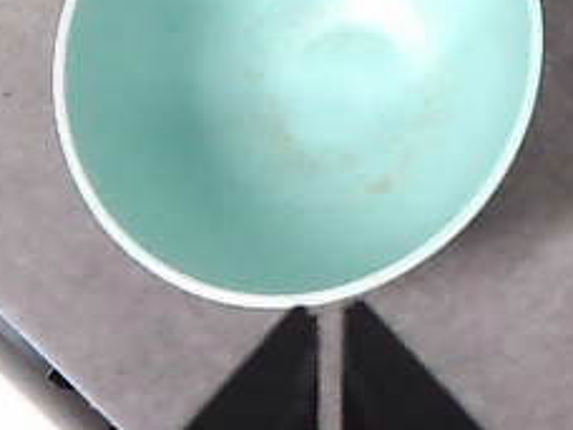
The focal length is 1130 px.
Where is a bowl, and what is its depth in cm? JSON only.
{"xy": [300, 56], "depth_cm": 32.0}
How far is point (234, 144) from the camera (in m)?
0.314
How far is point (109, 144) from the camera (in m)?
0.284
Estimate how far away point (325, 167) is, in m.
0.309
